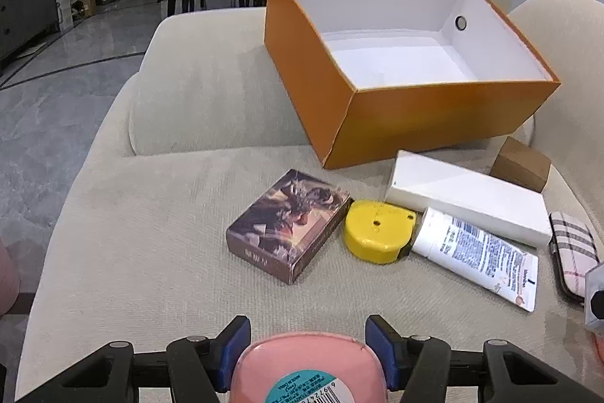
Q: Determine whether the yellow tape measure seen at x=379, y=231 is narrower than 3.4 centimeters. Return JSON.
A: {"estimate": false}
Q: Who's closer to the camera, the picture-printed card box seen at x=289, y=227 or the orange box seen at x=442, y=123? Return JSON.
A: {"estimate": "picture-printed card box"}
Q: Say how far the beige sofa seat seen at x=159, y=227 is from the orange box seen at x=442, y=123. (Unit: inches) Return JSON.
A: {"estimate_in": 10.4}
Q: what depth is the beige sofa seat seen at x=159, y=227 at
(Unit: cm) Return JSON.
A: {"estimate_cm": 25.4}
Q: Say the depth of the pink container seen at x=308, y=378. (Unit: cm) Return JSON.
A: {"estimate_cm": 9.7}
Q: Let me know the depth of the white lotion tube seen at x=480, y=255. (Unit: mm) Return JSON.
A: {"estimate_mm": 233}
